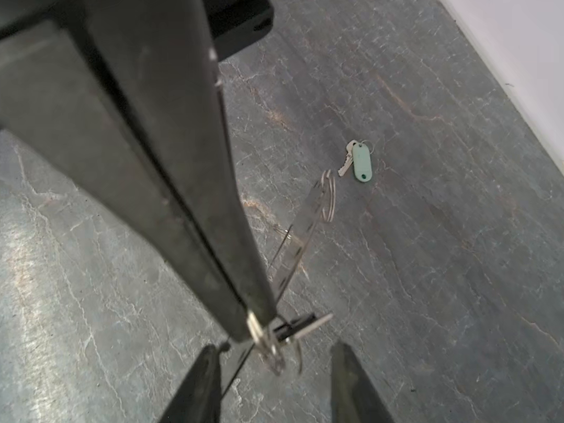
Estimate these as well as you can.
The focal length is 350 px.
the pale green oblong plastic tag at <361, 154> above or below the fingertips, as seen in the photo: Above.
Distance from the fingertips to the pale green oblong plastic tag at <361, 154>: 14.6 in.
